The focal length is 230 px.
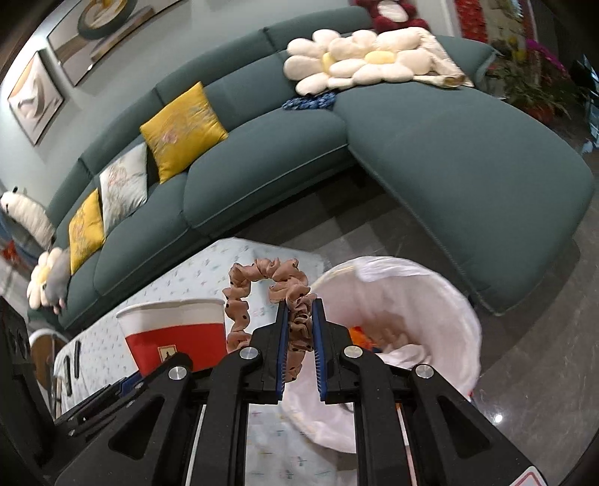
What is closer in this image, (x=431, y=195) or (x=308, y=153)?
(x=431, y=195)

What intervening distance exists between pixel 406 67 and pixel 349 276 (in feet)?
3.479

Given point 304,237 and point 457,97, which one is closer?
point 457,97

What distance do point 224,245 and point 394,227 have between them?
2.230 feet

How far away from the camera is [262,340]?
8.7 centimetres

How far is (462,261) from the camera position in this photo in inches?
15.55

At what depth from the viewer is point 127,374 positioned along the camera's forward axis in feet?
1.213

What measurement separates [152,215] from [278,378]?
3.407ft

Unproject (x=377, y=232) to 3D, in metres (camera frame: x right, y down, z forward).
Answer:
(0.308, -0.077, 0.905)

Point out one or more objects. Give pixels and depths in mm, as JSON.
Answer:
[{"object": "white bag", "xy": [445, 299], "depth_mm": 248}, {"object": "cup", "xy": [175, 332], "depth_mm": 138}, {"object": "dark green corner sofa", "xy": [449, 157], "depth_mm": 459}, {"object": "daisy cushion", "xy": [347, 60], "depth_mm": 882}, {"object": "pink dotted scrunchie", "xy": [273, 295], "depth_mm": 121}]

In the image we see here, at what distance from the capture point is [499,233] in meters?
0.336

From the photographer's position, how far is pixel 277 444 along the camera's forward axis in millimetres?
224

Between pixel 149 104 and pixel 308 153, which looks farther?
pixel 149 104

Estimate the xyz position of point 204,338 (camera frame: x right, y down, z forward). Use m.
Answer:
(-0.070, 0.063, 0.150)

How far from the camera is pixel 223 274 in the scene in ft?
1.422

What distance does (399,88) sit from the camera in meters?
0.721

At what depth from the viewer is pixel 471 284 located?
37.9 cm

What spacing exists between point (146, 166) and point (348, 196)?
1.104m
